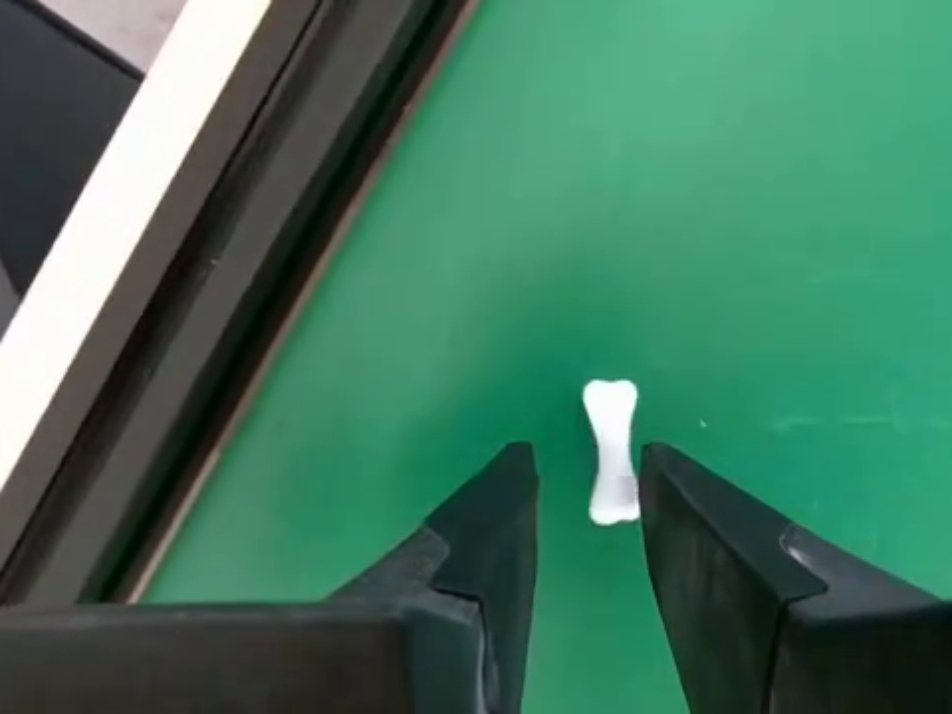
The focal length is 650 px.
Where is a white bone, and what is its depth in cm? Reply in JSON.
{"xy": [611, 455], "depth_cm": 11.5}
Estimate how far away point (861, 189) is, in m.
0.114
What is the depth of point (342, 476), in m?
0.116
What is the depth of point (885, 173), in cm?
11.4
